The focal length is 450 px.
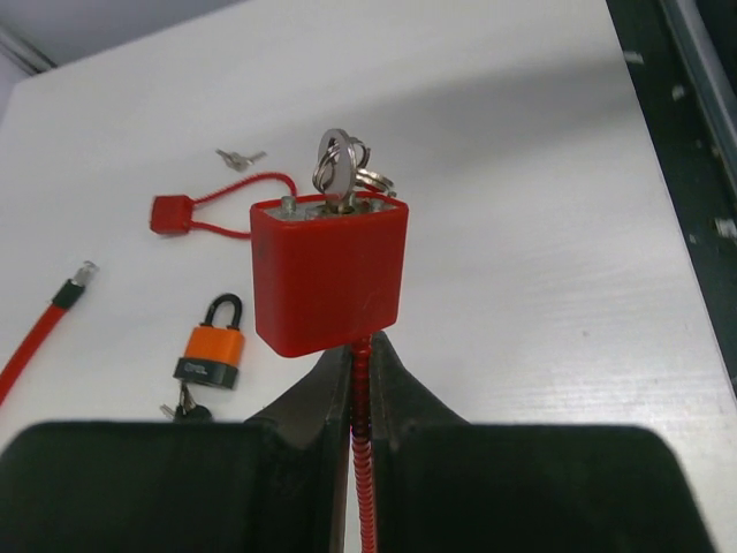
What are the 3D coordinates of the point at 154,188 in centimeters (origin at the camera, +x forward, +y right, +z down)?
(44.0, -21.4, -9.3)

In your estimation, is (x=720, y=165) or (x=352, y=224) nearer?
(x=352, y=224)

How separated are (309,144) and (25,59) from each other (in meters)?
0.50

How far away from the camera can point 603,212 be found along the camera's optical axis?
29.4 centimetres

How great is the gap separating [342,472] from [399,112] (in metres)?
0.35

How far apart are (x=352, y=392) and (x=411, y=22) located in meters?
0.41

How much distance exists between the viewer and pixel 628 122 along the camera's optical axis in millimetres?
312

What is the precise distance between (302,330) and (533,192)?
267 mm

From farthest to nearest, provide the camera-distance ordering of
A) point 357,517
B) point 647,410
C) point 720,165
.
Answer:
1. point 720,165
2. point 357,517
3. point 647,410

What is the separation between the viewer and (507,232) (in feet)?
1.02

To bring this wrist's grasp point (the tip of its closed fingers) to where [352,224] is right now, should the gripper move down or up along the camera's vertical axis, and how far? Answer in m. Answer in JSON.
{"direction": "up", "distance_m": 0.030}

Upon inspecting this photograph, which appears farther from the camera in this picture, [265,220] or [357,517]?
[357,517]

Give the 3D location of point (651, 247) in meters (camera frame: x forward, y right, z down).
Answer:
(0.278, 0.176, -0.022)

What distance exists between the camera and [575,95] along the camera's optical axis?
332mm

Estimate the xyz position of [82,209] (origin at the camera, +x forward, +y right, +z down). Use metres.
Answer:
(0.464, -0.302, -0.077)

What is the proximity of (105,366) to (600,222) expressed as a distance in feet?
1.32

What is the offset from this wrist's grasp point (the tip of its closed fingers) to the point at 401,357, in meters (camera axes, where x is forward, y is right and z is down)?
(0.152, 0.024, 0.032)

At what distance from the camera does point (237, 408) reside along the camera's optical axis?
32.6 cm

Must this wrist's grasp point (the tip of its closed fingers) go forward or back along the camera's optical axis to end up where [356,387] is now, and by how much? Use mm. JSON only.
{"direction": "back", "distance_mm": 38}

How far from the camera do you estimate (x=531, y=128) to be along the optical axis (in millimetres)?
333

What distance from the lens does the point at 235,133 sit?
43.2cm

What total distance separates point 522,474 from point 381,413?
5.2cm

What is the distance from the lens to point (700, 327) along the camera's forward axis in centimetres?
25.4

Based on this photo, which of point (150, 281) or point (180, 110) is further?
point (180, 110)

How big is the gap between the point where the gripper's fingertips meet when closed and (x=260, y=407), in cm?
20.0

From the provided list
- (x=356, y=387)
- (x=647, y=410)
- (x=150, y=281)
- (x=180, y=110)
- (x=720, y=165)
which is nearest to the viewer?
(x=356, y=387)

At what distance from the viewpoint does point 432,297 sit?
0.31 metres
